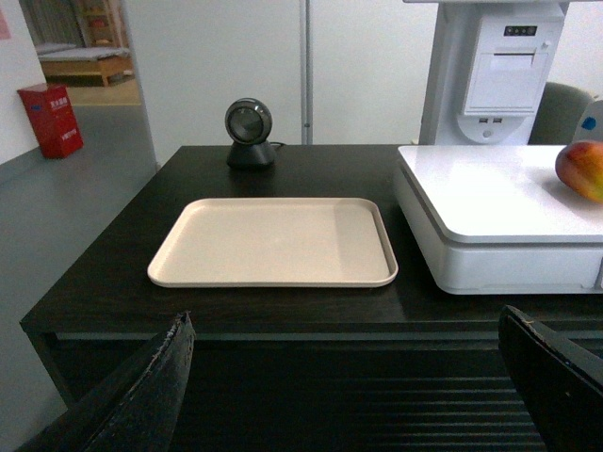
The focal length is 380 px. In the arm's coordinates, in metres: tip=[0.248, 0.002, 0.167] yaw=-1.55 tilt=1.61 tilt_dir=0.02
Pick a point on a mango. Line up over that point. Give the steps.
Mango: pixel (581, 168)
Spot straight below the gripper: below the picture
Gap right in the picture ≈ 0.295 m
Gap up in the picture ≈ 0.324 m
Picture right, in the arm's axes = (cos(yaw), sin(yaw)) = (cos(-1.55), sin(-1.55)) = (0.021, -1.000)
Picture up, in the arm's axes = (-sin(yaw), cos(yaw)) = (1.000, 0.021)
Move = gap right × picture right + gap up × picture up = 0.295 × (0.021, -1.000) + 0.324 × (1.000, 0.021) = (0.330, -0.288) m
Goal = tip + move = (0.248, 0.002) + (0.330, -0.288) = (0.578, -0.286) m
Distance to move = √(0.330² + (-0.288)²) = 0.438 m
Already lined up (within 0.02 m)? 0.438 ≥ 0.02, so no
